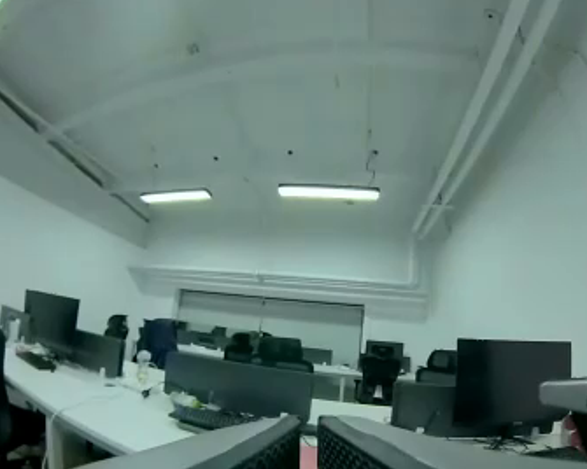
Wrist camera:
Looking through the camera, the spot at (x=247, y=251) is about 4647 millimetres away.
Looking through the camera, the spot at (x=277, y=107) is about 2816 millimetres away.
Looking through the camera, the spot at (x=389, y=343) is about 3481 millimetres away.
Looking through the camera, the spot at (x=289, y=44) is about 2167 millimetres away.
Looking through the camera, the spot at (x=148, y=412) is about 896 millimetres away.
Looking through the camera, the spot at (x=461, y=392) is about 796 millimetres away.
